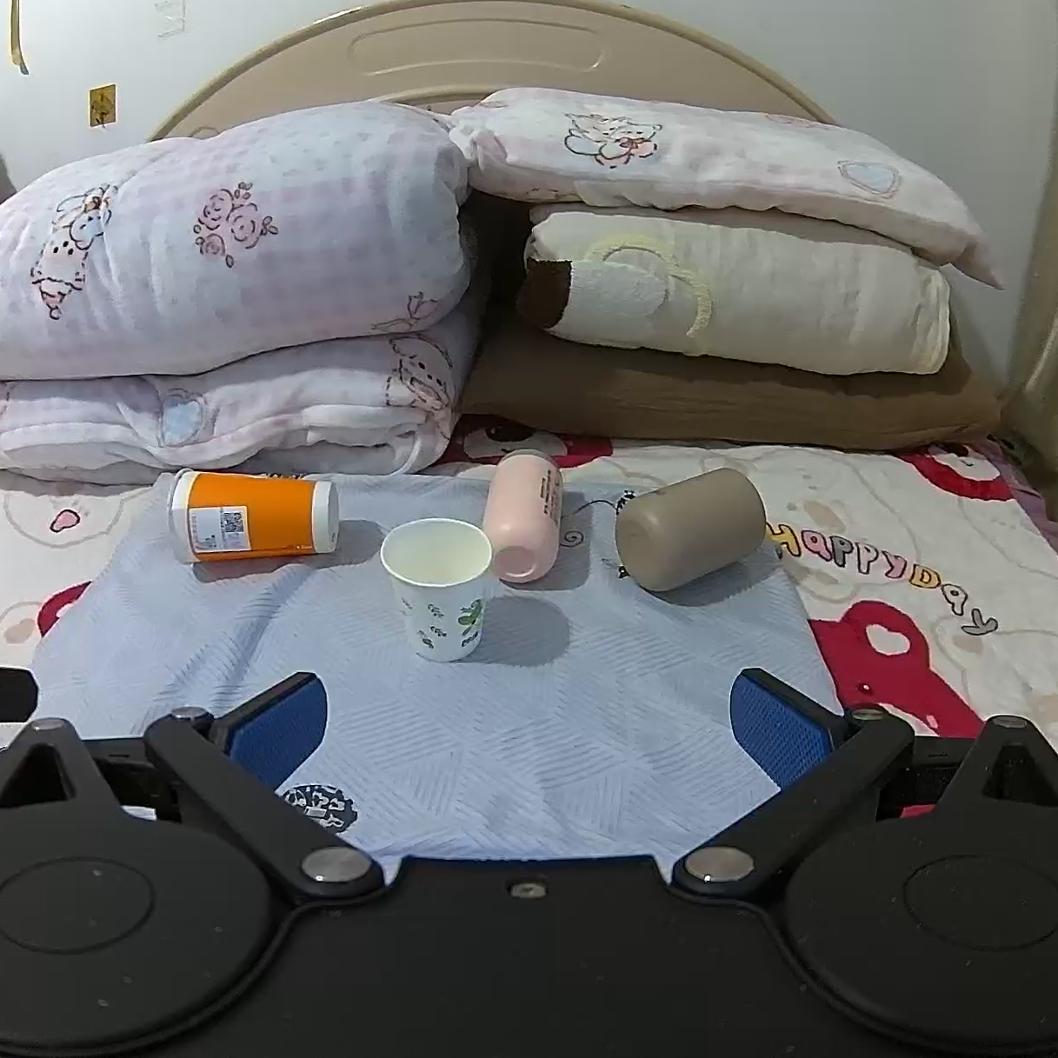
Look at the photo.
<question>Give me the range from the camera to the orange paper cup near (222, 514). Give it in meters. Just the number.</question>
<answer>0.483</answer>
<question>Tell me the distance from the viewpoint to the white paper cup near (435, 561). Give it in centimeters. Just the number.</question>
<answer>44.0</answer>
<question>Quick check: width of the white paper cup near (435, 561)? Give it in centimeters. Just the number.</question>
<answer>6.3</answer>
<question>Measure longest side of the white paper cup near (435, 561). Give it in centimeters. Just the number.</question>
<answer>9.6</answer>
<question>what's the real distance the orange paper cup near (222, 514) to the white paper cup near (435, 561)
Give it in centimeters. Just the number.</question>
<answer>19.0</answer>
